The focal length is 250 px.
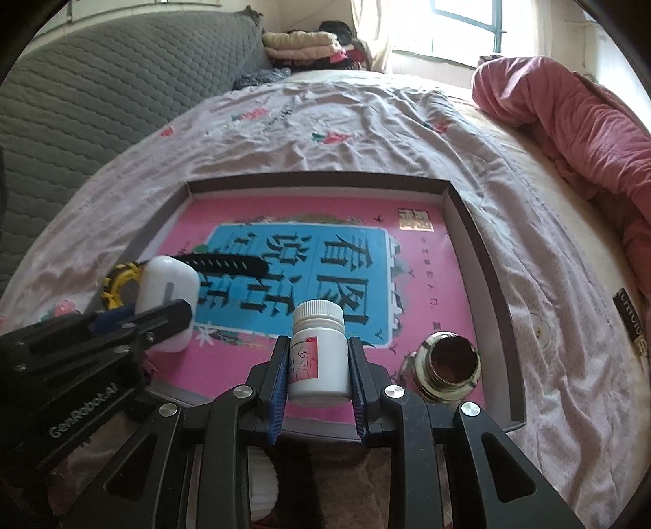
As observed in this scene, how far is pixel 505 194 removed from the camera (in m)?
0.247

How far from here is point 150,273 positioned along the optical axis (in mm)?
126

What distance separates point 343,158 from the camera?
31.8cm

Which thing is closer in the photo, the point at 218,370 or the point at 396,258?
the point at 218,370

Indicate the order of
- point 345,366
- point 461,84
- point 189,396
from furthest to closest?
point 461,84
point 189,396
point 345,366

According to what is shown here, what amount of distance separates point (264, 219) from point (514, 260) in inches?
9.47

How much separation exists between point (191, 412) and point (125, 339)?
0.045 metres

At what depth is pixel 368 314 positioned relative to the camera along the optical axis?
6.39 inches

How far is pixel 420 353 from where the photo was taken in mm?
114

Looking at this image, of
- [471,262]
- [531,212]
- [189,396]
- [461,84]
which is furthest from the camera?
[461,84]

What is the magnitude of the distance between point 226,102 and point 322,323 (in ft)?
2.648

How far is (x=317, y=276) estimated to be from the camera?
0.186 meters

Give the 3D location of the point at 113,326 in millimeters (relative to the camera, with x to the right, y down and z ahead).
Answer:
(-120, 27, 107)

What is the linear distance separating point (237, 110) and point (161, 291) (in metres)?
0.628

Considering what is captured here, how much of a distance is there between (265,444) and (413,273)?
156 millimetres

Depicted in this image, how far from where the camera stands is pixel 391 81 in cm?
83.6

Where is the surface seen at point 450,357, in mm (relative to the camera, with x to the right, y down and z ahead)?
(61, 37, 104)

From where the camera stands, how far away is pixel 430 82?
3.089ft

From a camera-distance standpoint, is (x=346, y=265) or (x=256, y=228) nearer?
(x=346, y=265)

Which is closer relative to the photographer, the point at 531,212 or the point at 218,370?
the point at 218,370

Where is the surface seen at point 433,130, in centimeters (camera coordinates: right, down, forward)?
(22.3, -29.6, 40.0)

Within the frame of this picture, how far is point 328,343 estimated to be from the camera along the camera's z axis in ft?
0.338

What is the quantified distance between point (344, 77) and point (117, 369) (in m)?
1.379
